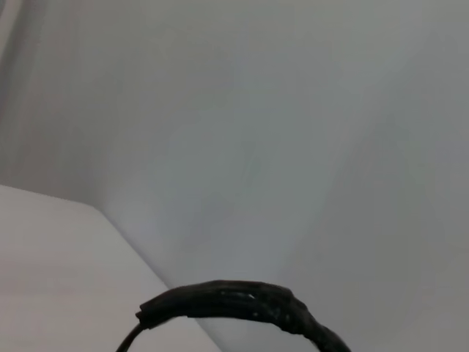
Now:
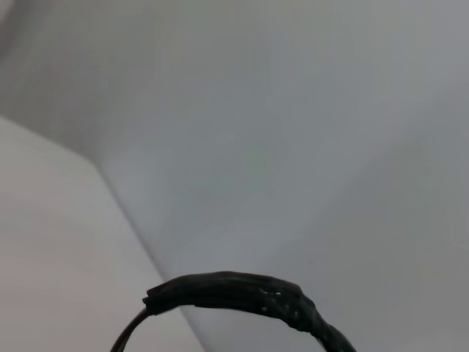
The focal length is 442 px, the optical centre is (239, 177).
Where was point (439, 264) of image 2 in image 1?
[438, 233]
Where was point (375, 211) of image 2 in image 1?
[367, 195]
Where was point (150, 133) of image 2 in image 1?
[144, 167]
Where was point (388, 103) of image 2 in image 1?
[357, 89]
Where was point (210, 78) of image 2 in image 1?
[189, 101]
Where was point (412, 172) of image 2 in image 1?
[394, 149]
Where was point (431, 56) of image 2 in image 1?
[388, 35]
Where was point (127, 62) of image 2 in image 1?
[110, 104]
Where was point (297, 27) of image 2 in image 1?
[259, 35]
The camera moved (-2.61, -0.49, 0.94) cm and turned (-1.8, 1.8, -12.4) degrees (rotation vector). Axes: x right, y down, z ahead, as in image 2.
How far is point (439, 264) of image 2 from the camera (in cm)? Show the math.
In image 1: (438, 233)
Lens distortion: small
Without the rotation = (438, 233) rotated by (1.8, -1.8, 12.4) degrees = (406, 258)
Shift in x = 406 - 439 = -33 px
Pixels from centre = 406 - 239 = 167 px
Depth = (focal length · move right - pixels from centre · move ahead) / shift = (442 · (-2.61) - 167 · 0.94) / (-33) = (-1153.62 - 156.98) / (-33) = -1310.6 / (-33) = 39.7 cm
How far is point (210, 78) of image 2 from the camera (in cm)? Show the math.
In image 1: (189, 101)
Lens distortion: small
Without the rotation = (189, 101) rotated by (1.8, -1.8, 12.4) degrees = (194, 76)
Shift in x = 194 - 210 = -16 px
Pixels from centre = 194 - 239 = -45 px
Depth = (focal length · move right - pixels from centre · move ahead) / shift = (442 · (-2.61) - (-45) · 0.94) / (-16) = (-1153.62 - (-42.3)) / (-16) = -1111.32 / (-16) = 69.5 cm
